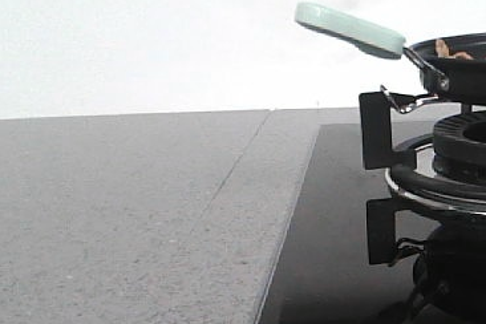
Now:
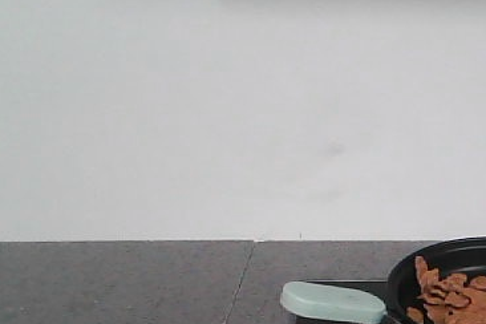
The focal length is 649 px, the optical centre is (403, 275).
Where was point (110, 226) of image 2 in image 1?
[127, 98]
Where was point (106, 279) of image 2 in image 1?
[123, 133]
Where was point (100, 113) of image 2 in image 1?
out of view
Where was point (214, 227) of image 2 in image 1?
[230, 96]
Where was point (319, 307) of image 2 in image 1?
[335, 17]
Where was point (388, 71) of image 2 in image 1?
out of view
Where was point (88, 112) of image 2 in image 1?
out of view
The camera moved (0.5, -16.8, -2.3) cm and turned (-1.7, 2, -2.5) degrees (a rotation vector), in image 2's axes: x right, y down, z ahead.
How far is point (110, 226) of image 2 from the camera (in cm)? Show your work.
Same point in image 1: (127, 98)
Lens distortion: small
Corrected for the turn = (127, 98) rotated by (1.7, -2, 2.5) degrees = (106, 61)
Shift in y = 61 − 226 = -165 px
Pixels from centre = 61 − 275 = -214 px
Depth = (focal length × move down − pixels from centre × move ahead) ÷ shift = (649 × (-16.8) − (-214) × (-2.3)) ÷ (-165) = (-10903.2 − 492.2) ÷ (-165) = -11395.4 ÷ (-165) = 69.1 cm
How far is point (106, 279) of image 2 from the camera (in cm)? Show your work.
Same point in image 1: (123, 133)
Lens distortion: small
Corrected for the turn = (123, 133) rotated by (1.7, -2, 2.5) degrees = (101, 97)
Shift in y = 97 − 279 = -182 px
Pixels from centre = 97 − 275 = -178 px
Depth = (focal length × move down − pixels from centre × move ahead) ÷ shift = (649 × (-16.8) − (-178) × (-2.3)) ÷ (-182) = (-10903.2 − 409.4) ÷ (-182) = -11312.6 ÷ (-182) = 62.2 cm
